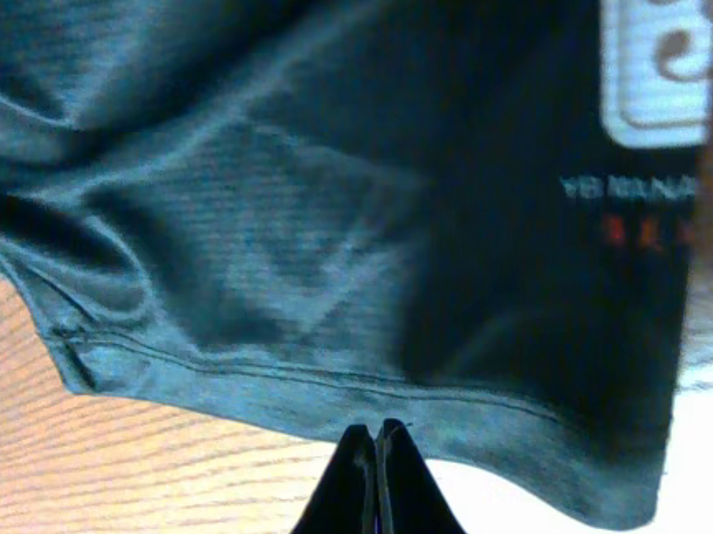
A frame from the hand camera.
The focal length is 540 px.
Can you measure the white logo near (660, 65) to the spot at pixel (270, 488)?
Somewhere around 13.2 centimetres.
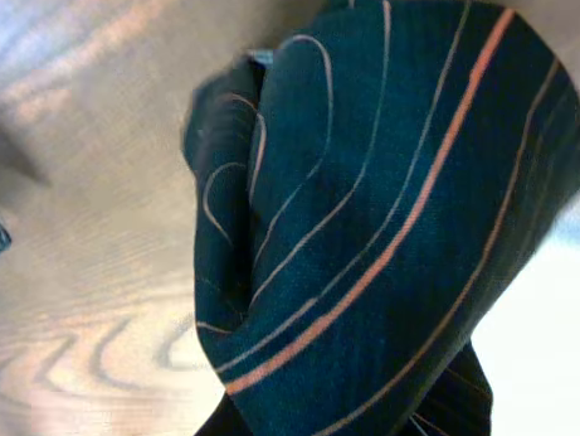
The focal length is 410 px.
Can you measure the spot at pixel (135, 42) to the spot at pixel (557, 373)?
Somewhere around 32.6 centimetres.
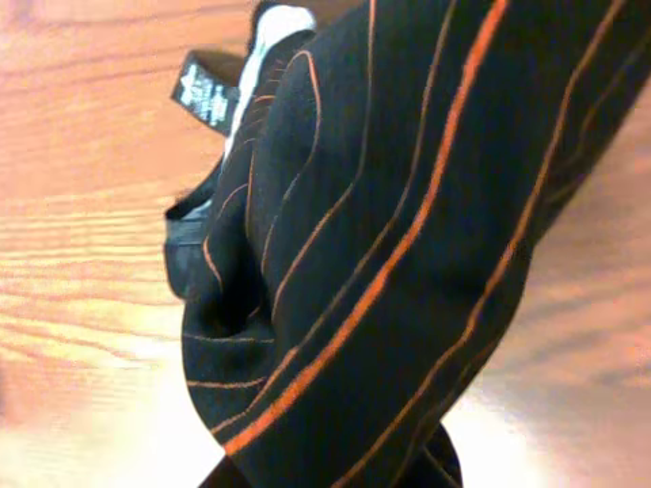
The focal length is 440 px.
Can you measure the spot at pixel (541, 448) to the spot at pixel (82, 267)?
Somewhere around 31.9 centimetres.
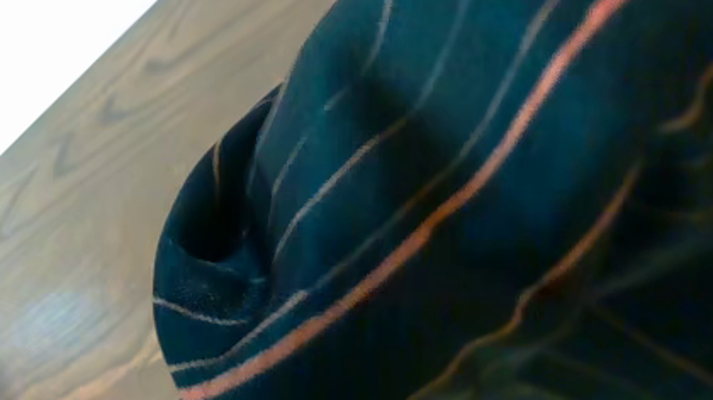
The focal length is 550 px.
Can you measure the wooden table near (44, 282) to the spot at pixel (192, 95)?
Somewhere around 27.3 centimetres.
